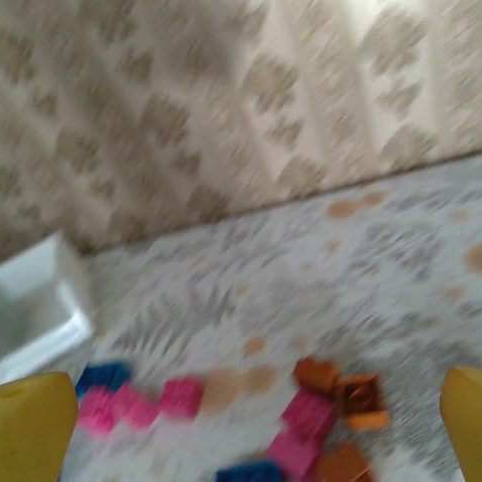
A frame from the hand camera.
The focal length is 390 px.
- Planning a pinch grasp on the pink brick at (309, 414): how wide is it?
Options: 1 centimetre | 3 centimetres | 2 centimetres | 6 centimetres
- 3 centimetres
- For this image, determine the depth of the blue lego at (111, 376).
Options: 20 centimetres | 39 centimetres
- 39 centimetres
